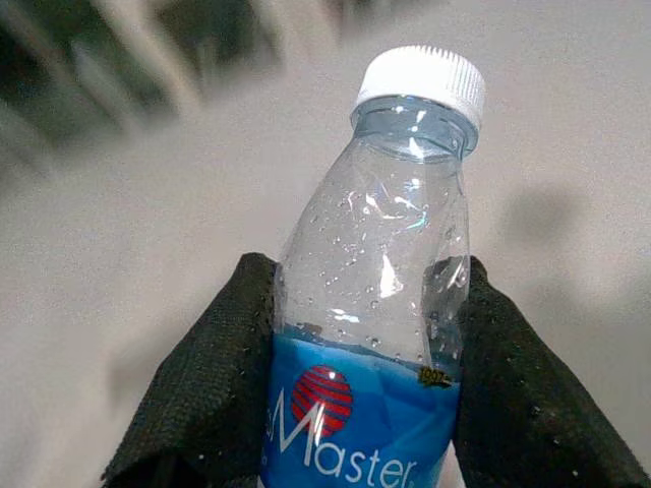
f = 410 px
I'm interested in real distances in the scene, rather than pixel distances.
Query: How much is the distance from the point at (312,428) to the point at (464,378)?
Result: Just about 1.2 inches.
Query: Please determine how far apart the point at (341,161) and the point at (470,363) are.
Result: Somewhere around 1.9 inches.
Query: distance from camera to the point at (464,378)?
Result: About 3.0 inches from the camera.
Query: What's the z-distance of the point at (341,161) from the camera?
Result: That's 3.5 inches.
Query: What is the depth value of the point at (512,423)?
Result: I'd estimate 2.4 inches.
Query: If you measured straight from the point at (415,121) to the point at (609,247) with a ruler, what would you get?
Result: My estimate is 4.8 inches.
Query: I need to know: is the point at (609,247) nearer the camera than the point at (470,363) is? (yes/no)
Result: no
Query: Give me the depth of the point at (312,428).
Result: It's 2.7 inches away.
